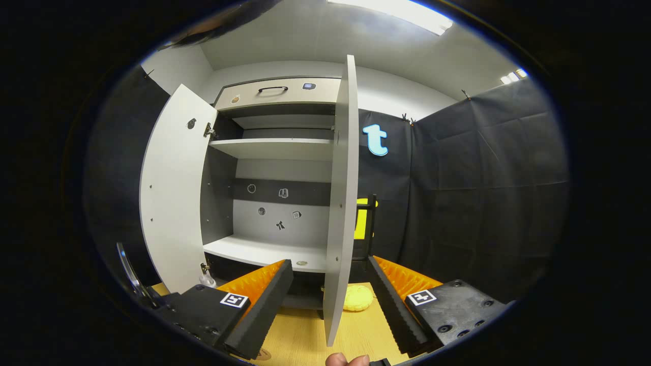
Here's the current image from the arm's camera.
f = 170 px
At what distance from the camera does the handle @ [273, 87] appear? Measure in centimeters. Round it. -> 47cm, roughly.
In this picture, how far from the camera is the spot at [421, 278]? Measure in centimeters. Round it. -> 8cm, roughly.
is the spot at [401, 184] closer than 58cm to the camera
(yes/no) -> No
Where along the depth axis is the spot at [267, 174], counting from the camera? Measure in centimeters. Round it. -> 76cm, roughly.
Of the spot at [245, 243] and the spot at [237, 221], which one is farther from the camera? -> It's the spot at [237, 221].
camera to the spot at [436, 248] distance pls
Measure in centimeters. Round it. -> I'd estimate 78cm.
depth from camera for the spot at [378, 245]
Measure in centimeters. Round it. -> Depth: 105cm.
dist the spot at [378, 245] to the handle @ [273, 87]? Measure in centimeters. Round it. -> 120cm
